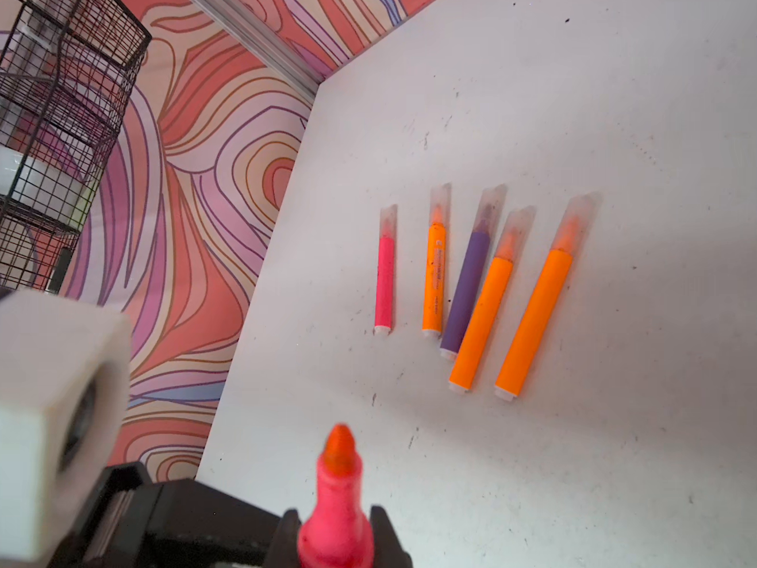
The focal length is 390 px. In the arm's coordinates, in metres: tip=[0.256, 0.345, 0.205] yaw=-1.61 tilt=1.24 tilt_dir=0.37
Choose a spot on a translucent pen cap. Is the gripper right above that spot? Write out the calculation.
Translucent pen cap: pixel (518, 225)
Going straight down, the gripper lands at: (324, 529)
Error right in the image ≈ 0.016 m
Error up in the image ≈ 0.199 m
Image right, in the arm's axes = (cos(yaw), sin(yaw)) = (cos(-1.61), sin(-1.61)) = (-0.039, -0.999)
Image up, in the arm's axes = (-sin(yaw), cos(yaw)) = (0.999, -0.039)
Move = error right × image right + error up × image up = 0.016 × (-0.039, -0.999) + 0.199 × (0.999, -0.039) = (0.198, -0.024) m
Goal = tip + move = (0.256, 0.345) + (0.198, -0.024) = (0.454, 0.321) m
Length of the move = √(0.198² + (-0.024)²) = 0.199 m
Lined up (within 0.02 m)? 0.199 ≥ 0.02, so no
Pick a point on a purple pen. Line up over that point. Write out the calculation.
Purple pen: pixel (464, 299)
Going straight down, the gripper lands at: (324, 529)
Error right in the image ≈ -0.038 m (as if seen from straight overhead; perspective puts the point's pixel right of the landing spot)
Error up in the image ≈ 0.163 m
Image right, in the arm's axes = (cos(yaw), sin(yaw)) = (cos(-1.61), sin(-1.61)) = (-0.039, -0.999)
Image up, in the arm's axes = (-sin(yaw), cos(yaw)) = (0.999, -0.039)
Move = error right × image right + error up × image up = -0.038 × (-0.039, -0.999) + 0.163 × (0.999, -0.039) = (0.164, 0.032) m
Goal = tip + move = (0.256, 0.345) + (0.164, 0.032) = (0.420, 0.377) m
Length of the move = √(0.164² + 0.032²) = 0.167 m
Already lined up (within 0.02 m)? 0.167 ≥ 0.02, so no
